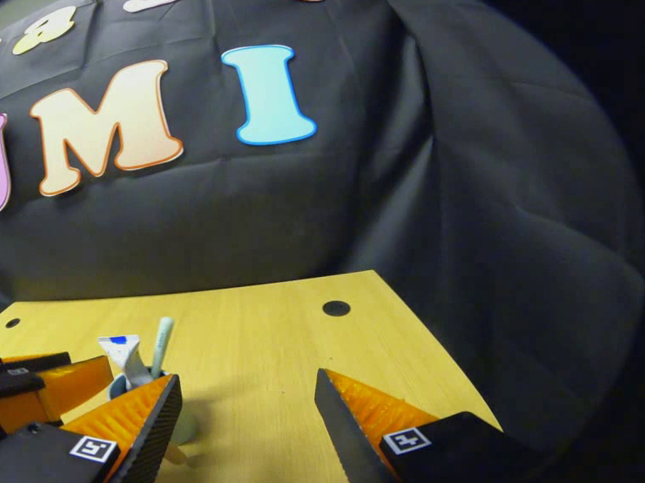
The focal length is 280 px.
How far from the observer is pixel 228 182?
55.6 centimetres

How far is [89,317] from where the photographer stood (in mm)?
406

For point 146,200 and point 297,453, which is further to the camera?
point 146,200

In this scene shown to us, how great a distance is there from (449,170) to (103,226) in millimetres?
928

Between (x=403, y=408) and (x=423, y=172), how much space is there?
743 millimetres

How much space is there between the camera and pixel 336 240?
0.690m

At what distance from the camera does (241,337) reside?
408 mm

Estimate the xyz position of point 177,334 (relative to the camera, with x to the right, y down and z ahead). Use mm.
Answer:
(-249, 188, 397)

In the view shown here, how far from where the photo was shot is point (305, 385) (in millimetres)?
310

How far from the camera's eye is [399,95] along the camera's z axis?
0.658m

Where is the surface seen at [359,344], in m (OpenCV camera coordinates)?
(0.067, 0.180, 0.400)

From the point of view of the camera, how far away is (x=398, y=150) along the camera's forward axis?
0.683 m

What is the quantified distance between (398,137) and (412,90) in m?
0.205

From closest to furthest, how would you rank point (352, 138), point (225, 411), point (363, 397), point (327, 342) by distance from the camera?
point (363, 397) < point (225, 411) < point (327, 342) < point (352, 138)

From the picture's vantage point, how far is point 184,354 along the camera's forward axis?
1.148 ft

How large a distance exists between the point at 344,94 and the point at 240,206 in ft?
1.381

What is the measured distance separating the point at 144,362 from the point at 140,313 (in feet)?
0.589

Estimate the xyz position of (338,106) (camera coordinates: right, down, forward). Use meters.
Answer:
(0.063, -0.376, 0.598)

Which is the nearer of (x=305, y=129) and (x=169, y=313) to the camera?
(x=169, y=313)

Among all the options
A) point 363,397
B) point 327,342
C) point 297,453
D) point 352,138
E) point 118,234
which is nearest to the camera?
point 363,397

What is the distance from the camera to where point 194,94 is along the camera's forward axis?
482 mm

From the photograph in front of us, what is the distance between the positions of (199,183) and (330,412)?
559mm

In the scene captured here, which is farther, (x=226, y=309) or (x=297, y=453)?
(x=226, y=309)
